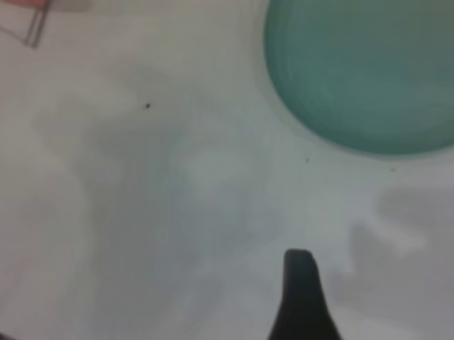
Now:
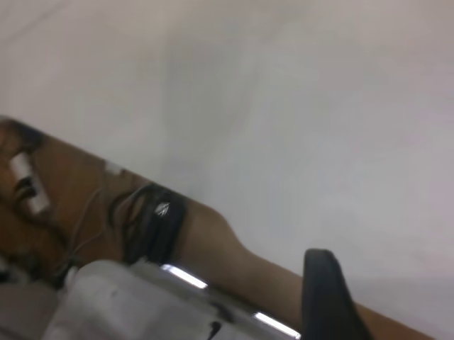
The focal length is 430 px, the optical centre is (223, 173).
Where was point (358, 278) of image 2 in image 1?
out of view
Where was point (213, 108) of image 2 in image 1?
[118, 250]
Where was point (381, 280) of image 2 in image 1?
out of view
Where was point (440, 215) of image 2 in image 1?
out of view
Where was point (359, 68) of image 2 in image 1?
[285, 185]
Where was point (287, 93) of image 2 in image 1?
[203, 224]
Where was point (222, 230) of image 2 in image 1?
out of view
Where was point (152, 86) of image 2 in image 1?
[43, 226]
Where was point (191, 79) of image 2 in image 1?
[87, 213]
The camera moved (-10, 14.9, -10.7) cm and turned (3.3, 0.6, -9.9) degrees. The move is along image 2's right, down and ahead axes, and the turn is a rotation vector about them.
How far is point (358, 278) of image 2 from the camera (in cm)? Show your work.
In image 1: out of view, so can't triangulate
Depth by eye ≈ 41.7 cm
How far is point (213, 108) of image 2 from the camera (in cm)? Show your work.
In image 1: (118, 250)
Lens distortion: small
With the camera's turn undone = (118, 250) rotated by (-3.3, -0.6, 9.9) degrees = (98, 256)
Parallax in y = 256 − 108 = 148 px
Pixels from centre = 256 − 173 = 83 px
Depth = (focal length × move down − pixels from centre × move ahead) / parallax = (430 × 14.9 − 83 × (-10.7)) / 148 = (6407 − (-888.1)) / 148 = 7295.1 / 148 = 49.3 cm
